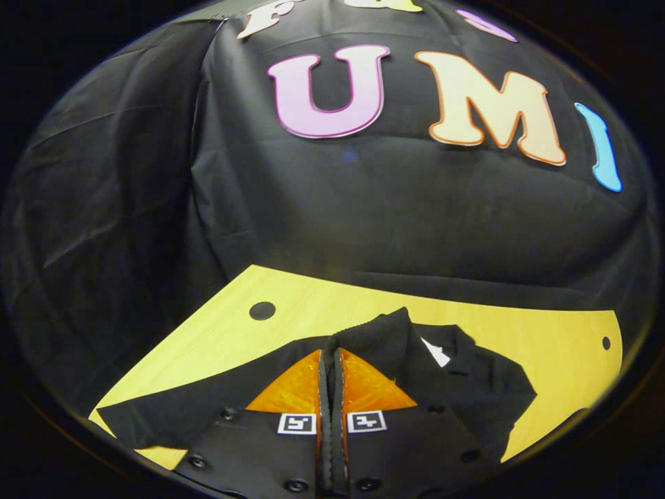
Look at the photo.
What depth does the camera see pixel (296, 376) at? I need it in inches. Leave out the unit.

3.8

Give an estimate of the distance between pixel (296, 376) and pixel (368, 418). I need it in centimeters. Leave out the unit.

5.0

